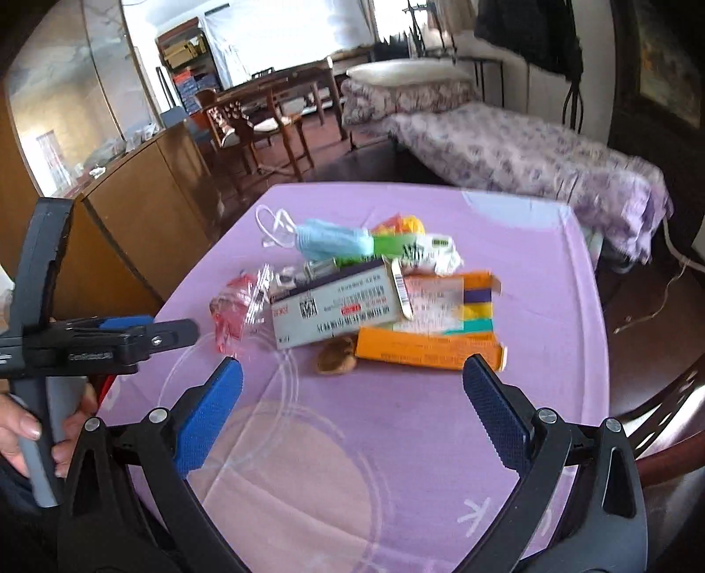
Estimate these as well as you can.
**The cardboard box at (368, 293) width?**
It measures about 1.7 inches.

**how far away is the cardboard box at (368, 293) from the camera in this shot**
It's about 7.4 inches away.

